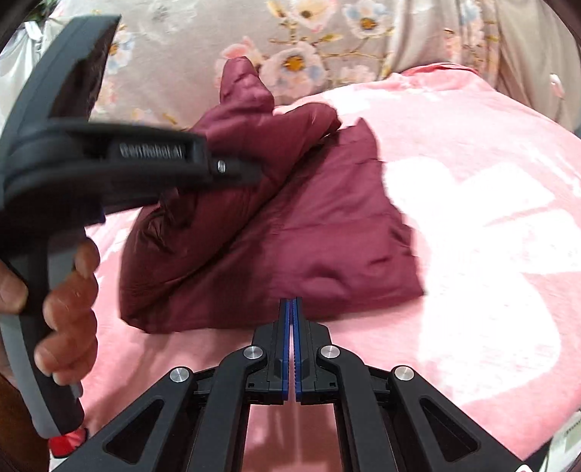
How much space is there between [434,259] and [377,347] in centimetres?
8.0

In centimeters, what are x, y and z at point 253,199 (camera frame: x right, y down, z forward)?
(-2.6, -2.6, 16.4)

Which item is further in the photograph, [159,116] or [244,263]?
[159,116]

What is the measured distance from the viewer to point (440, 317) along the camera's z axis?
4.66 inches

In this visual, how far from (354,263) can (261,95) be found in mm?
140

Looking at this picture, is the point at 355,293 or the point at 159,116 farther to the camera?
the point at 159,116

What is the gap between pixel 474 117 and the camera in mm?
316

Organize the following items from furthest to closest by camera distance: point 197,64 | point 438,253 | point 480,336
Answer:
point 197,64, point 438,253, point 480,336

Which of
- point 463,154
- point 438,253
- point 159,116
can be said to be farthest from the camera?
point 159,116

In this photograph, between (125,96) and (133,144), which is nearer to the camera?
(133,144)

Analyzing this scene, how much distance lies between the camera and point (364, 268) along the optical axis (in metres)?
0.130

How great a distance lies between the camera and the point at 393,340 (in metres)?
0.121

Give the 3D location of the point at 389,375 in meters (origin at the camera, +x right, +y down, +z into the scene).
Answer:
(0.032, 0.045, 0.062)

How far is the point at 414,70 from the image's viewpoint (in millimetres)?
585

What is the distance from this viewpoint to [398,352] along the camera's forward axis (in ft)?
0.373

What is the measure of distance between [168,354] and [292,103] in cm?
82.6

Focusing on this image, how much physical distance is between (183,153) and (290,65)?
738 millimetres

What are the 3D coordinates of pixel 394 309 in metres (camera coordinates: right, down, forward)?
(0.067, 0.047, 0.136)

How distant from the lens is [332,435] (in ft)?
0.290

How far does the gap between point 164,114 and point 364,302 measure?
902mm

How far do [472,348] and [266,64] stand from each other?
81.9cm

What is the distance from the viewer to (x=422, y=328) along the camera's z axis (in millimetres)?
118

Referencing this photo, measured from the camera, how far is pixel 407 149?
28.3cm
